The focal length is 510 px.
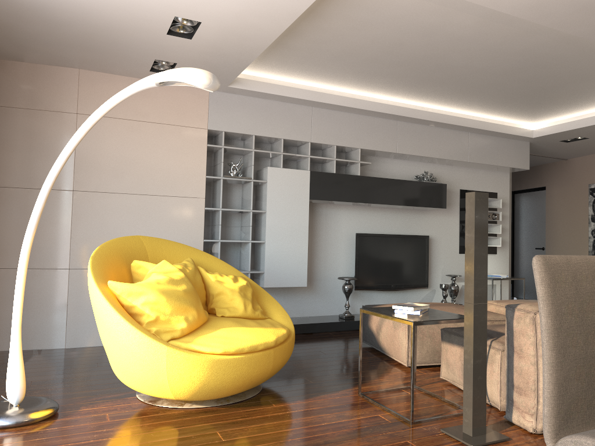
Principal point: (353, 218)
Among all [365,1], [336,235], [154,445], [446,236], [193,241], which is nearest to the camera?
[154,445]

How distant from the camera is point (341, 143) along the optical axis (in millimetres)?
5875

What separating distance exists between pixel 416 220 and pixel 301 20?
3.50 meters

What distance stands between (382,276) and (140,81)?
4.37 m

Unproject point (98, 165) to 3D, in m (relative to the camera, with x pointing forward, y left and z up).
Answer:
(4.66, 2.33, 0.48)

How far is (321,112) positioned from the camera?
5.76 m

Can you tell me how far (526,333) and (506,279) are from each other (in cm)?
428

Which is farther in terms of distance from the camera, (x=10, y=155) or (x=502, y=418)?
(x=10, y=155)

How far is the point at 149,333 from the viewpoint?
2.71 metres

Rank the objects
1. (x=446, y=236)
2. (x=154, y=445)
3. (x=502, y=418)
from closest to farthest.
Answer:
1. (x=154, y=445)
2. (x=502, y=418)
3. (x=446, y=236)

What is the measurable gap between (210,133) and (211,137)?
0.19 m

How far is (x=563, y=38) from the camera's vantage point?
4144 millimetres

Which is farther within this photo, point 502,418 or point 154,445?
point 502,418

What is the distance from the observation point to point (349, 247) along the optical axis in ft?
20.7

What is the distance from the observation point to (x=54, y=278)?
177 inches

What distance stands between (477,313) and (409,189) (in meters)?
3.77

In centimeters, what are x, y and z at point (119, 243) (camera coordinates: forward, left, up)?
(339, 155, -17)

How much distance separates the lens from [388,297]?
21.5 ft

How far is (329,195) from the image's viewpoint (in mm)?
5773

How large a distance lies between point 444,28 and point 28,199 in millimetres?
3806

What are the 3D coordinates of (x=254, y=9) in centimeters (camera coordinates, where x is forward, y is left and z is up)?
(335, 65, 137)

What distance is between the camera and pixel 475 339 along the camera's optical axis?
263 cm
